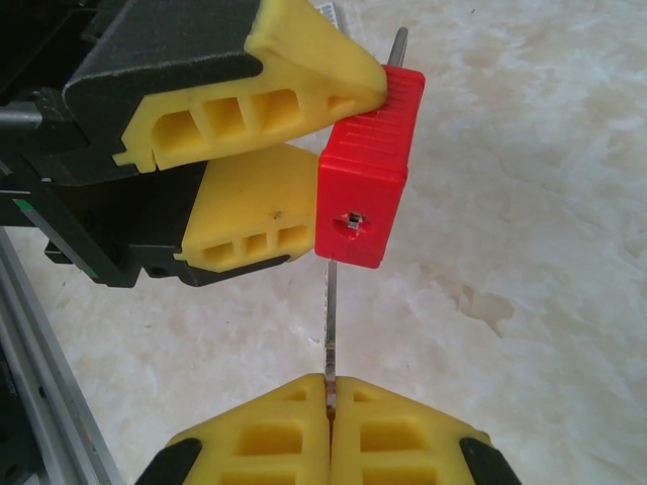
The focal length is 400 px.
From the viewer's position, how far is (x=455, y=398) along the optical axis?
0.26 meters

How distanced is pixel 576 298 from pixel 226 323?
26.7 cm

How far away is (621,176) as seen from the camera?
1.010ft

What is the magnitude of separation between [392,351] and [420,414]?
225mm

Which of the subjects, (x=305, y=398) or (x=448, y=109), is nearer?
(x=305, y=398)

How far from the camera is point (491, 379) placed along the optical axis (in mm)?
263

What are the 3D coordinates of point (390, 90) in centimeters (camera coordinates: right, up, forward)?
(1.8, 4.1, 10.5)

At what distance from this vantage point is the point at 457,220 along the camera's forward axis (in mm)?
328

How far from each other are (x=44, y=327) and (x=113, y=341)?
3.71 inches

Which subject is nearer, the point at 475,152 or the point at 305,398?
the point at 305,398

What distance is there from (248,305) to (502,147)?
10.39 inches

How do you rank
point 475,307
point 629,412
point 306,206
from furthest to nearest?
point 475,307 > point 629,412 > point 306,206

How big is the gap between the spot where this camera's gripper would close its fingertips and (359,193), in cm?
4.8

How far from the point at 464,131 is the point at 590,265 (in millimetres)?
162

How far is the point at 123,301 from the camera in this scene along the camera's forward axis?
38.1cm

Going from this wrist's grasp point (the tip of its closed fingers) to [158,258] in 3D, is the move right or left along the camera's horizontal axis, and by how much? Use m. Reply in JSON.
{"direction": "left", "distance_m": 0.053}

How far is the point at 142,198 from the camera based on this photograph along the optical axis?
0.13 metres

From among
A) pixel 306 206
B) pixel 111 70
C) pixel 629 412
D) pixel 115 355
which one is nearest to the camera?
pixel 111 70

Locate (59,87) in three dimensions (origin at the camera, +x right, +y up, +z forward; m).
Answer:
(-0.062, 0.037, 0.092)

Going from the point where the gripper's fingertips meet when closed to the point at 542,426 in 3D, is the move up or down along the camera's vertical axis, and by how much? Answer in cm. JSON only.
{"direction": "down", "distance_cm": 7.5}

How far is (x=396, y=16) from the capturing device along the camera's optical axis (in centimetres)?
48.9

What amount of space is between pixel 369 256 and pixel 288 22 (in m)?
0.06

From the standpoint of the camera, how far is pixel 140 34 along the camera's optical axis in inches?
3.19

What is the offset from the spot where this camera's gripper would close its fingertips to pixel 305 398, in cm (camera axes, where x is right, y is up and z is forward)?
(-0.4, 0.5, -1.4)

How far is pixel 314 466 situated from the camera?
58 millimetres

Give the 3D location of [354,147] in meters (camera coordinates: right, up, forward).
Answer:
(0.007, 0.023, 0.093)

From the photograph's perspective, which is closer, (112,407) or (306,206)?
(306,206)
